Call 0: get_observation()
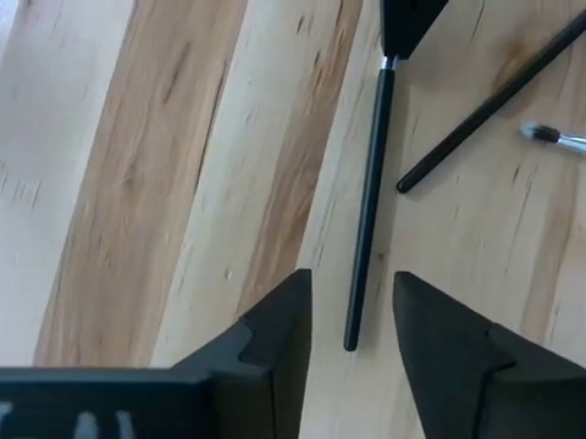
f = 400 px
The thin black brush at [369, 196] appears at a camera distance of 5.8 inches.
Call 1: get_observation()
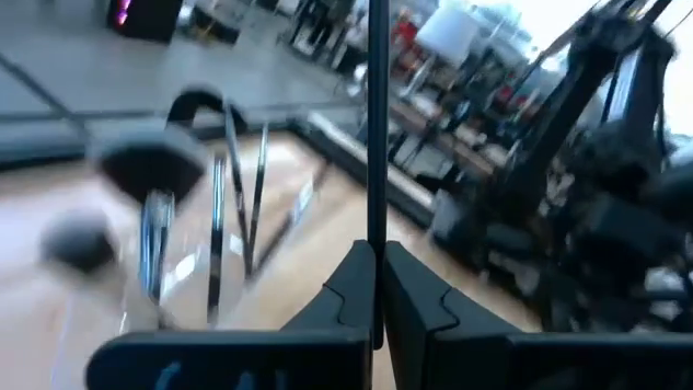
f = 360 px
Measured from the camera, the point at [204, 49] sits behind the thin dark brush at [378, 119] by 128.4 inches.
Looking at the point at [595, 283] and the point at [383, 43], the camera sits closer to the point at [383, 43].
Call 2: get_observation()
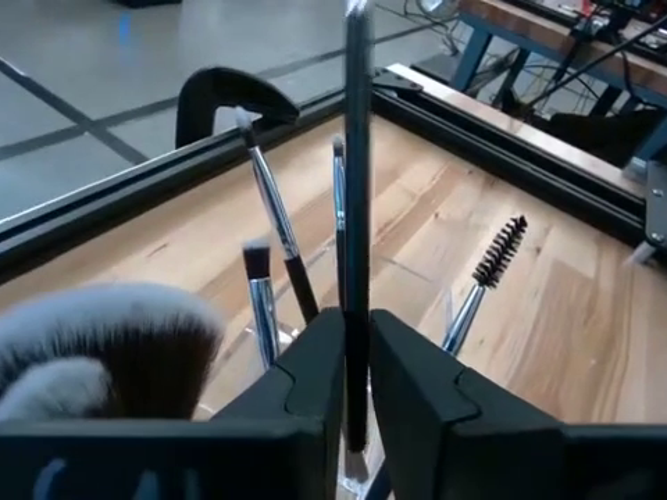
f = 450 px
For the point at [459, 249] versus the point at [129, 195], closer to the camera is the point at [129, 195].
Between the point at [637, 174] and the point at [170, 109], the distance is 71.6 inches.
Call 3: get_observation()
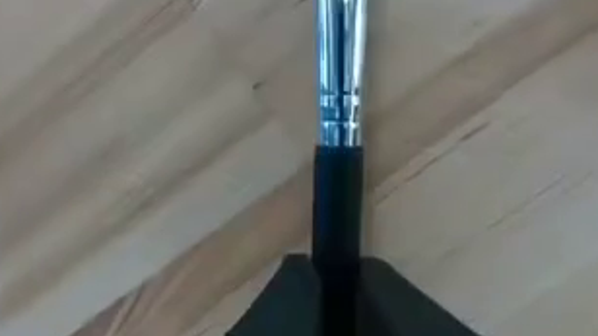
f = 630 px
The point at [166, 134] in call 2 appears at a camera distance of 69.7 inches.
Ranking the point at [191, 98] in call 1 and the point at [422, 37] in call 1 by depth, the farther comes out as the point at [422, 37] in call 1.
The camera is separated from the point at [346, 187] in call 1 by 22.9 inches.
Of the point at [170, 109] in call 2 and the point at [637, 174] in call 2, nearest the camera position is the point at [637, 174] in call 2.
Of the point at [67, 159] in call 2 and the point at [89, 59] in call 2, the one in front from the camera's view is the point at [67, 159] in call 2.
